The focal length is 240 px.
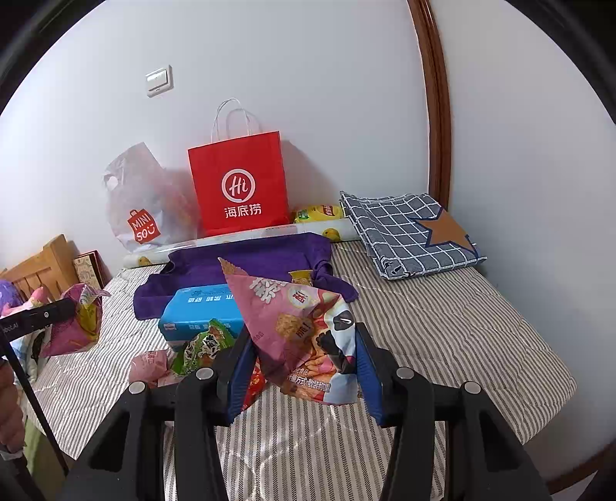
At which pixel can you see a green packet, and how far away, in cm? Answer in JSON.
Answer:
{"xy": [206, 343], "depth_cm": 23.3}

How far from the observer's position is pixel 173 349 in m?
0.280

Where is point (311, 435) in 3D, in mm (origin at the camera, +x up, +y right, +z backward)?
(-162, 8, -188)

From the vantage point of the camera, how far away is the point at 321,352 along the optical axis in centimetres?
9.8

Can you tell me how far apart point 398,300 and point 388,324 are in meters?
0.060

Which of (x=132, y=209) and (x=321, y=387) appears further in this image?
(x=132, y=209)

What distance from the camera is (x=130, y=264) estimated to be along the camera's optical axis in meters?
0.537

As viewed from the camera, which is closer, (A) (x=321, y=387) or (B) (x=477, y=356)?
(A) (x=321, y=387)

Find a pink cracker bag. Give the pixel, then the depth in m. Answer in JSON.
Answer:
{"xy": [304, 332], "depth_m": 0.100}

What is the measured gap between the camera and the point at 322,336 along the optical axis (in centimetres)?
10.0

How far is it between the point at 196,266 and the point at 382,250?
403 millimetres

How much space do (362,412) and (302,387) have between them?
0.517 feet

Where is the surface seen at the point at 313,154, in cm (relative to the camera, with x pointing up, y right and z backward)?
(31.3, 2.6, -60.6)

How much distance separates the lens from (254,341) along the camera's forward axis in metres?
0.098

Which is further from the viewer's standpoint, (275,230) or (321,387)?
(275,230)

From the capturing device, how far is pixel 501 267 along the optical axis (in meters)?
0.420

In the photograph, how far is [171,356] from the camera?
28.3 cm

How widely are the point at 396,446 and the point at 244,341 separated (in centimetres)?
7.0

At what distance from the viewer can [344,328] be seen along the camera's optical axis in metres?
0.100

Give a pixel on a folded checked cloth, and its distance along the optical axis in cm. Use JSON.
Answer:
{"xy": [408, 231], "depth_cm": 49.7}
